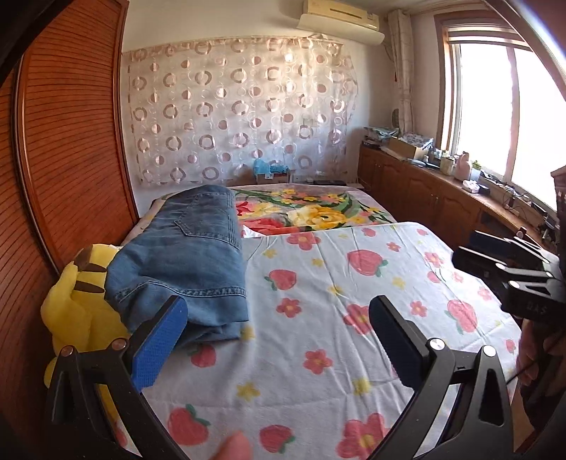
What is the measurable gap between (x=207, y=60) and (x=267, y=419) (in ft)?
7.05

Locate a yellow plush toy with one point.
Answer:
(74, 304)

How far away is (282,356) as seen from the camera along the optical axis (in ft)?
0.75

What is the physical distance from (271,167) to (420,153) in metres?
1.32

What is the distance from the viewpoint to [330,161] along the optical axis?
6.654 ft

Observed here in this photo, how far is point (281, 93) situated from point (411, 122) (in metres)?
1.25

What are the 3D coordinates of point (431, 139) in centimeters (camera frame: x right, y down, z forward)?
(132.1, -84.0, 139.7)

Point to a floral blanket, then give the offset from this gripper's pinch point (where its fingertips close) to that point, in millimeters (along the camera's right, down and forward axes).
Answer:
(308,209), offset (163, -186, 1033)

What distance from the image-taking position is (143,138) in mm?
1582

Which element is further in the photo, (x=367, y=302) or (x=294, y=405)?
(x=367, y=302)

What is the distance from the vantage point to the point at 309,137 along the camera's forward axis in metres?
1.89

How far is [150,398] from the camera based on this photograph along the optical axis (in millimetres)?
163

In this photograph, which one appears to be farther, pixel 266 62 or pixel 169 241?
pixel 266 62

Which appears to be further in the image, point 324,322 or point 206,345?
point 324,322

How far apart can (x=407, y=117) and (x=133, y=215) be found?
7.614 ft

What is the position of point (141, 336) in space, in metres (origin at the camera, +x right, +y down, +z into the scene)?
(-0.055, 0.040, 0.069)

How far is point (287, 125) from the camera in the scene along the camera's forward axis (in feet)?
5.93

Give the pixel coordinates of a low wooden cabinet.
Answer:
[425, 191]

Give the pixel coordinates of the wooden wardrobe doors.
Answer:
(64, 142)

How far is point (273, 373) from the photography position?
8.28 inches

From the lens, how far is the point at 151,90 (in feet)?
4.46
